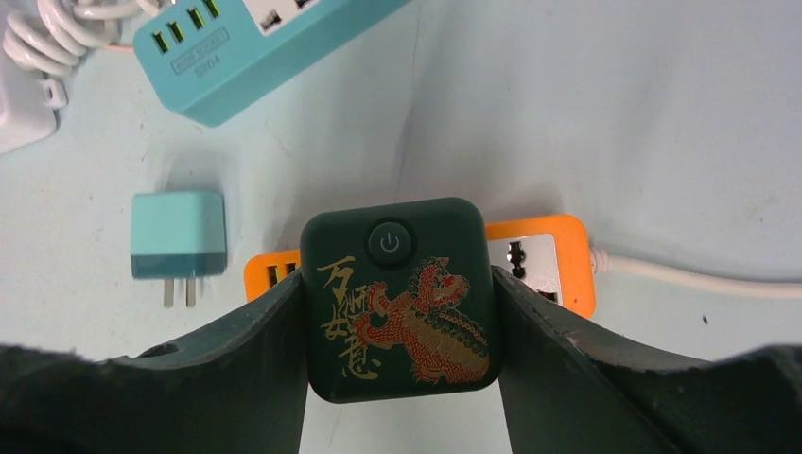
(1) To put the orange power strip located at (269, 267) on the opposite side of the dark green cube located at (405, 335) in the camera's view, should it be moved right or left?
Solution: right
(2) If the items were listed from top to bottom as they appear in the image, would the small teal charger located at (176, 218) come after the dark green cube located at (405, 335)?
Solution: no
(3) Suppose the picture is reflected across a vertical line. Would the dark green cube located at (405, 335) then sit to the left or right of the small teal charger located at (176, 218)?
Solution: left
